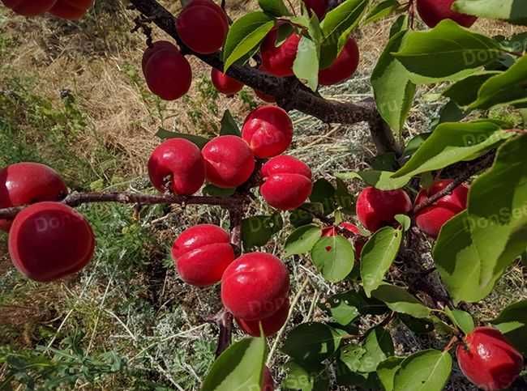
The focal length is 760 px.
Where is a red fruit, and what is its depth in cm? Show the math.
Position in the image: (50, 241)
Endpoints: (9, 243), (94, 240)
Apparent span = √((94 − 9)² + (243 − 240)²) = 85 px
Real span ≈ 4.3 cm
Distance = focal length × real span ÷ apparent span = 760 × 4.3 ÷ 85 = 38.4 cm
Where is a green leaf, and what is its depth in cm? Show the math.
Position in the image: (453, 146)
Endpoints: (392, 176), (503, 125)
Apparent span = √((503 − 392)² + (176 − 125)²) = 122 px
Real span ≈ 5.3 cm
Distance = focal length × real span ÷ apparent span = 760 × 5.3 ÷ 122 = 33.0 cm
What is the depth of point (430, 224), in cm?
48.8
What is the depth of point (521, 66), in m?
0.29
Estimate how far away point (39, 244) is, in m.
0.37
